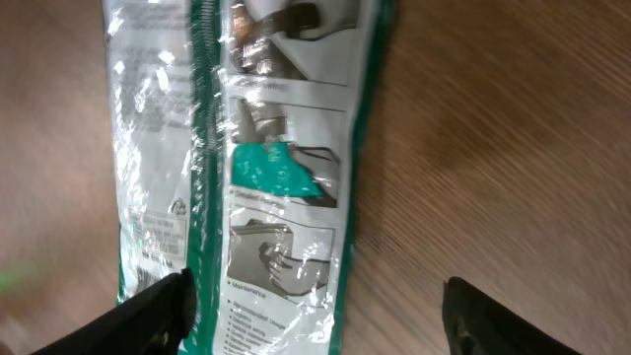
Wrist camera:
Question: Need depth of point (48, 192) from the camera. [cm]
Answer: 21.8 centimeters

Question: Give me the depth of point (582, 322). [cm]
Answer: 12.0 centimeters

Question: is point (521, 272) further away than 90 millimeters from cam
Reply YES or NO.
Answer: YES

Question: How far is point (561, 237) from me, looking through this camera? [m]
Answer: 0.117 meters

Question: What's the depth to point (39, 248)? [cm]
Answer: 23.5 centimeters

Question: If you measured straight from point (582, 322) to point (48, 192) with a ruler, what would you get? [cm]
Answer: 30.3 centimeters

